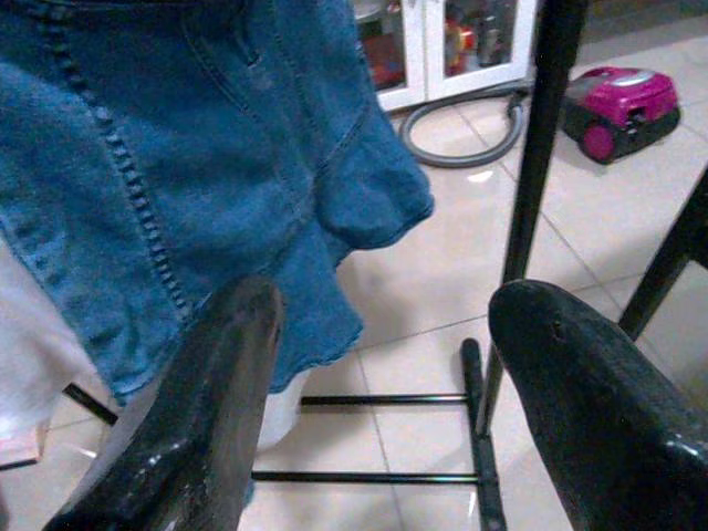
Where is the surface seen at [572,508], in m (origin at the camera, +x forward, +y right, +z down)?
(0.073, 0.036, 0.041)

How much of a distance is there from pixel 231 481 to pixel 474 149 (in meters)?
1.19

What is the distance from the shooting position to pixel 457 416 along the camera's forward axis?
2.531 feet

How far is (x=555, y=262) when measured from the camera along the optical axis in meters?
0.91

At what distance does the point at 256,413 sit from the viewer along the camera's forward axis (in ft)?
0.27

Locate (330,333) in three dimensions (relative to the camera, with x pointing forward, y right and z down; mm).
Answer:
(426, -23, 70)

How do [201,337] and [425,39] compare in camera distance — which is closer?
[201,337]

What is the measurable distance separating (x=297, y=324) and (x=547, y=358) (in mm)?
335

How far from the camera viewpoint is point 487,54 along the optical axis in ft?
3.96

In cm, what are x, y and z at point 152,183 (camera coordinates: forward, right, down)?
(22.6, -10.2, -3.9)

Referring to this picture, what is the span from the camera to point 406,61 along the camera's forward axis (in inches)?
45.88

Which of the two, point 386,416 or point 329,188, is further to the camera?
point 386,416

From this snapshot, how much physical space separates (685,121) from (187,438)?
1.37 m

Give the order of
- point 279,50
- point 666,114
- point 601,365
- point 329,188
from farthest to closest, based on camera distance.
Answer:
point 666,114 > point 329,188 > point 279,50 > point 601,365

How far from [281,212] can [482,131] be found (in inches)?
40.03

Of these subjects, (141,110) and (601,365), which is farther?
(141,110)

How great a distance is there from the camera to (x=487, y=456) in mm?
703

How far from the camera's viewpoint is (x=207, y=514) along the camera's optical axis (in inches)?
2.37

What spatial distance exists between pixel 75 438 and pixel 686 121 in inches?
60.07

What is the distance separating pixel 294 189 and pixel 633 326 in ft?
1.39

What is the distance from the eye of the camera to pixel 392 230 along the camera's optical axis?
484 mm

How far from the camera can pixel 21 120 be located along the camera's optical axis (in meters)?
0.18

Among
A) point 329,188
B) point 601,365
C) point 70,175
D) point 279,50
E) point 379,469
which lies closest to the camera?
point 601,365
